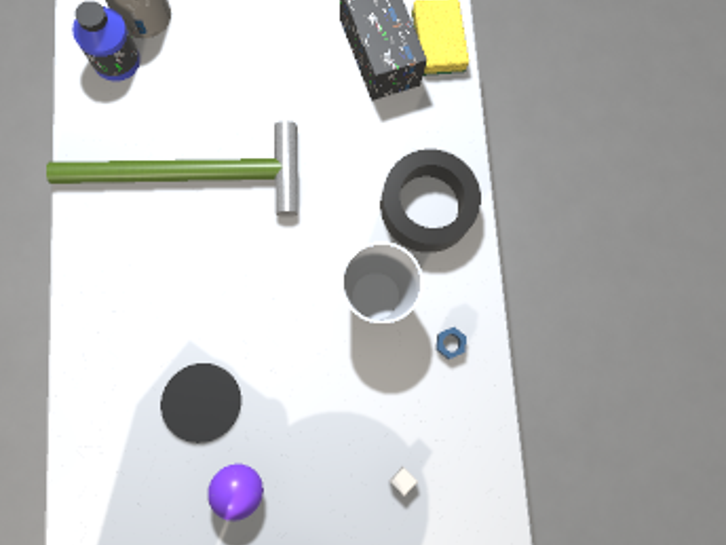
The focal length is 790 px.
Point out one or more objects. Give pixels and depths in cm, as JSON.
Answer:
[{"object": "hammer", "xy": [199, 170], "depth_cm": 92.6}, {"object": "box", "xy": [383, 36], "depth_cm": 91.2}]

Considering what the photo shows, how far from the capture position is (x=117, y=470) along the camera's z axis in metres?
0.891

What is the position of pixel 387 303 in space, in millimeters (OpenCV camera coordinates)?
(30, 35, 931)

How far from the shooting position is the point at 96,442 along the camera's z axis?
2.936 feet

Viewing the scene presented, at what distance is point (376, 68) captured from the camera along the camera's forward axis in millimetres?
904

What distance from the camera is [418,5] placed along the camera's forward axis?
97.2cm

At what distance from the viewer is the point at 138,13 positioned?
91.4 centimetres

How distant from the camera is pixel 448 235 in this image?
90.4cm

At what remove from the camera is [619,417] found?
166.4cm

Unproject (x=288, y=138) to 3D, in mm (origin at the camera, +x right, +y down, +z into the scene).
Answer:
(-87, -159, 937)

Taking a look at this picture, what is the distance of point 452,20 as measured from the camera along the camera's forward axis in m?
0.970
